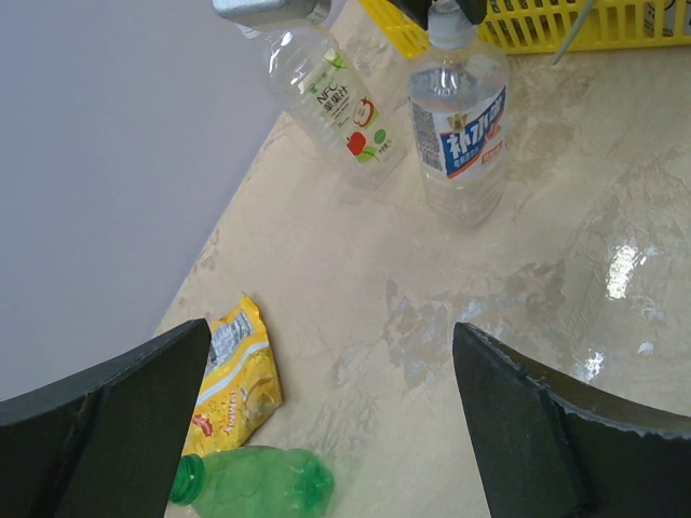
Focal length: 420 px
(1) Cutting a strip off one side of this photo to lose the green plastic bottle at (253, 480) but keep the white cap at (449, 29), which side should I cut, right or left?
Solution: left
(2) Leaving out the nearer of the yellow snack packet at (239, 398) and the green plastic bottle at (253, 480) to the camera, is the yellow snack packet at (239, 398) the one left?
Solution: yes
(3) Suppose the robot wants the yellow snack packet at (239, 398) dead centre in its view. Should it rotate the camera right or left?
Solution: left
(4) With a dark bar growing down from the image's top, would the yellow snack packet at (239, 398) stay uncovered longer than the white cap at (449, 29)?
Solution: yes
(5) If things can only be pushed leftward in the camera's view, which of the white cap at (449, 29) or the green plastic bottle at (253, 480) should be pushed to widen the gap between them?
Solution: the green plastic bottle
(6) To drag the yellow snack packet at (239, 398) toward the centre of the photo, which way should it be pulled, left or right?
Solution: right
